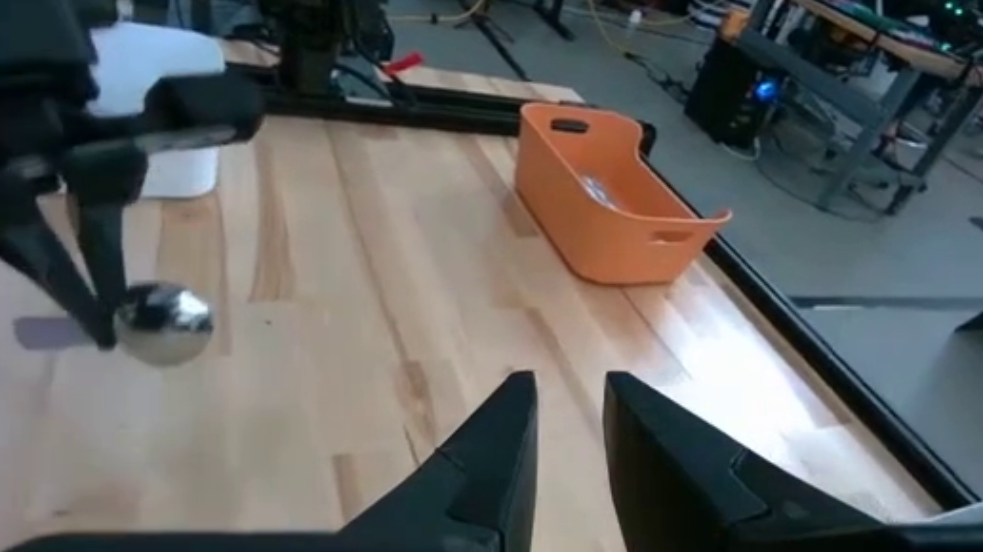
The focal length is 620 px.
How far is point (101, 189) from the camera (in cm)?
25.3
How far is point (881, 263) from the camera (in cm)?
290.8
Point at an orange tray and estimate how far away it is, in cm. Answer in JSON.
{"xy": [627, 235], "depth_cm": 49.4}
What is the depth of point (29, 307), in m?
0.35
